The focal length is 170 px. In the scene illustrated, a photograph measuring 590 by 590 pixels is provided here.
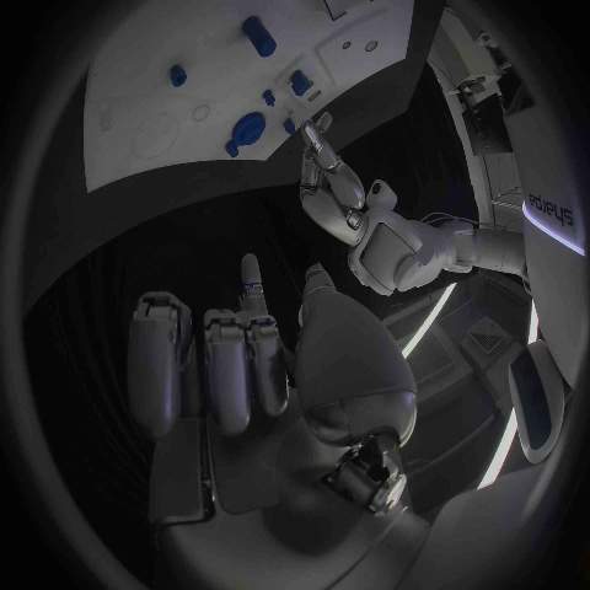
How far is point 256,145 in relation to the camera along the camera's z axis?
29.2 centimetres

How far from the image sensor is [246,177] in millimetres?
420

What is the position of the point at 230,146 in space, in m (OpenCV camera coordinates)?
(-0.106, -0.208, 0.232)

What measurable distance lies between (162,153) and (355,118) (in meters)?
0.509

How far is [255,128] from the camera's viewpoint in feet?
0.706

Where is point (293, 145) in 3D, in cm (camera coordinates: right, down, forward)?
(0.6, -33.5, 39.0)

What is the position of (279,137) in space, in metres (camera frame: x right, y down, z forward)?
(-0.026, -0.288, 0.310)

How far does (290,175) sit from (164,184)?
1.791ft

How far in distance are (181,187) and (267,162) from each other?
0.830 feet

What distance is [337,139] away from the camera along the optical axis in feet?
1.587

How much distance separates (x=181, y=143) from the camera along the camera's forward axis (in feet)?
0.530

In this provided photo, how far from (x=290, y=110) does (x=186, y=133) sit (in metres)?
0.174

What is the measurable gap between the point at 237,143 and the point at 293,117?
0.126 meters

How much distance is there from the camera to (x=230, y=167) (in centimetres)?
32.0

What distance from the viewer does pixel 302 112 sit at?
256 mm

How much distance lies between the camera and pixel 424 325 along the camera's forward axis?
4.528 feet

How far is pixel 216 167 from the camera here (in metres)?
0.285
